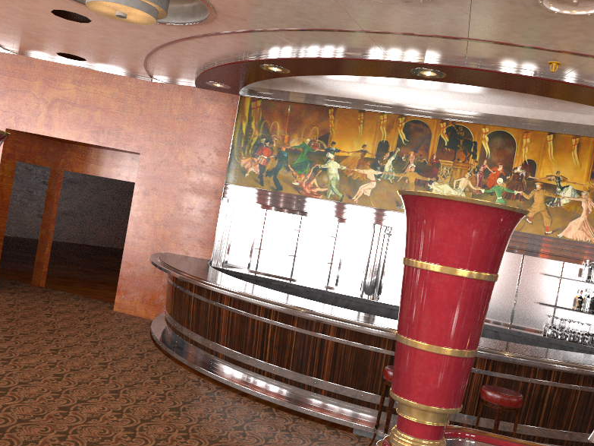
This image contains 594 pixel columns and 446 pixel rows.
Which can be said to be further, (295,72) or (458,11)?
(295,72)

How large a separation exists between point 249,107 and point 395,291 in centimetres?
345

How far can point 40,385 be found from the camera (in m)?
6.01

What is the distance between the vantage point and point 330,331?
6.51m

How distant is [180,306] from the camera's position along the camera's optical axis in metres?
8.17

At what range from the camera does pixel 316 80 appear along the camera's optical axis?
9.32 meters

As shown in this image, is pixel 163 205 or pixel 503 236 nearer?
pixel 503 236

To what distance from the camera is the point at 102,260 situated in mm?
17271

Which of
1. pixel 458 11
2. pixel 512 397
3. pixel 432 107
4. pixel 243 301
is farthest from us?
pixel 432 107

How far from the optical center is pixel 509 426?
20.4 feet

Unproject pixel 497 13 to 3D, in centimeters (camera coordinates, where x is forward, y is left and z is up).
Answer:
(494, -145, 152)

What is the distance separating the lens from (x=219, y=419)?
5.98m

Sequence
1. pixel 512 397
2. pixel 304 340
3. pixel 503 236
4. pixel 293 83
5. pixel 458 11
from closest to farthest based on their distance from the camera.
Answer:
pixel 503 236, pixel 458 11, pixel 512 397, pixel 304 340, pixel 293 83

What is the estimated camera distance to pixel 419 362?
1932 millimetres

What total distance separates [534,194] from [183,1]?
16.5 feet

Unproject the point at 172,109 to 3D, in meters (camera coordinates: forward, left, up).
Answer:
(10.15, 1.88, 1.70)

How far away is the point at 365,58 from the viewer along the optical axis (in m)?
6.68

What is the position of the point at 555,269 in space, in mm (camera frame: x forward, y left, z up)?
(8841, -3379, -606)

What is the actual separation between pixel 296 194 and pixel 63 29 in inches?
149

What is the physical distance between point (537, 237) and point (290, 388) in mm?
3979

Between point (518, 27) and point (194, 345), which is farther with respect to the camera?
point (194, 345)

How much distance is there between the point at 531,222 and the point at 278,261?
142 inches

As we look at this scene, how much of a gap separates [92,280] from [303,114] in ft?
20.1
